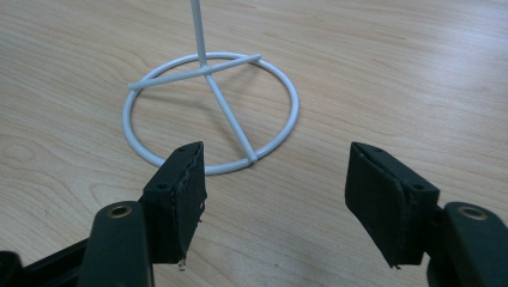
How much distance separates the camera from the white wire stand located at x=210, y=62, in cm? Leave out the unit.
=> 24.3
